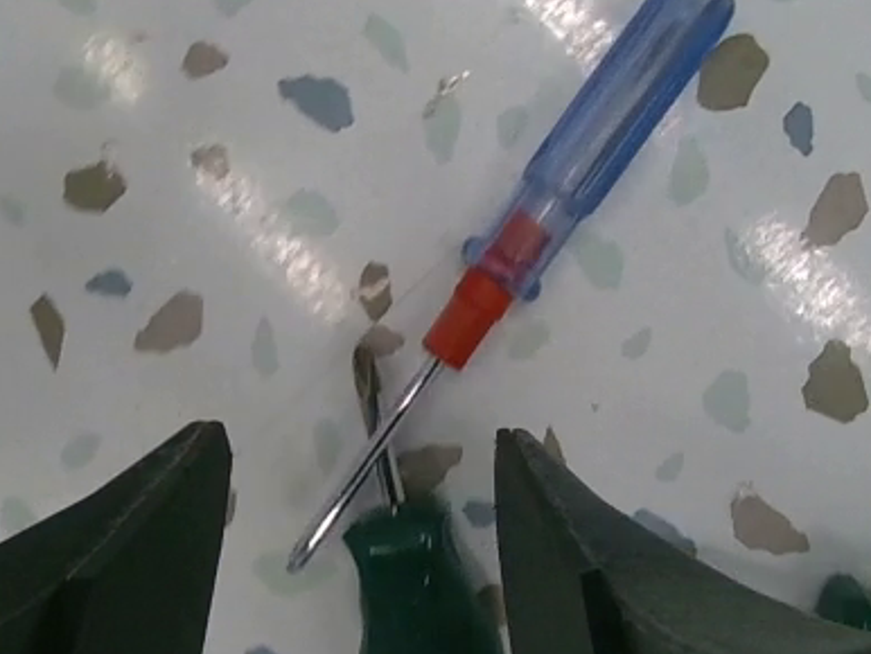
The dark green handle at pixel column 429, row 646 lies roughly 3 in from the fingertips.
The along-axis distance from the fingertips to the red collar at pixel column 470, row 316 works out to 2 in.
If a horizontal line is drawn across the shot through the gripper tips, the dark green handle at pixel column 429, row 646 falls below it.
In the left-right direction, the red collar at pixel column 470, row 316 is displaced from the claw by 1 in right.
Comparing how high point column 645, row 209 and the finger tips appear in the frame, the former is higher.
